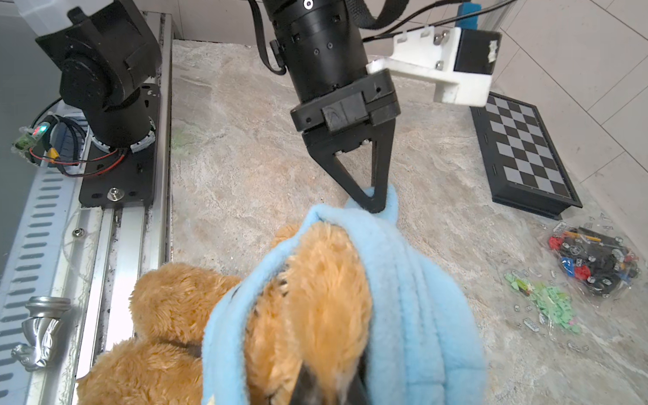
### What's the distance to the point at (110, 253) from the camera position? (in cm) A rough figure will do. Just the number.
30

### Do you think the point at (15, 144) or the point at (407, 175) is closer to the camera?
point at (15, 144)

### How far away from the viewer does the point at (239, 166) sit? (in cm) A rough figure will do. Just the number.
40

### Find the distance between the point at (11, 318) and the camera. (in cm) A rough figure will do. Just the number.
25

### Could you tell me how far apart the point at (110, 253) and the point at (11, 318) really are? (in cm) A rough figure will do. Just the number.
8

